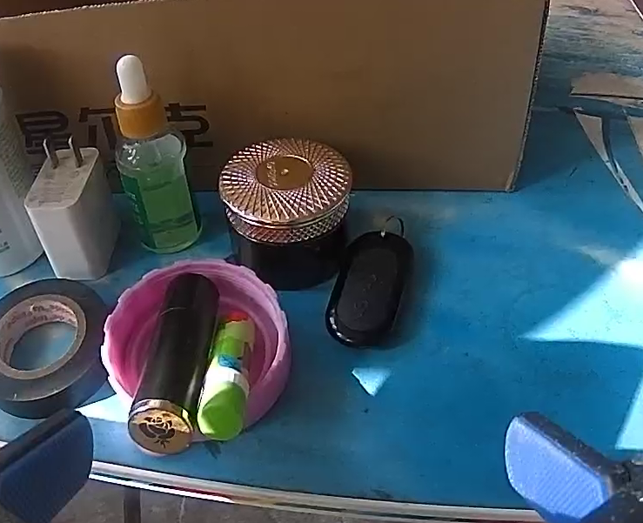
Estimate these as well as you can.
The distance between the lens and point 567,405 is 24.8 cm.
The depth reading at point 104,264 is 30.6 cm.
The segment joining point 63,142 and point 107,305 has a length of 9.5 cm.
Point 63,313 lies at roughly 27.9 cm from the camera.
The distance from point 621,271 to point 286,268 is 16.4 cm.
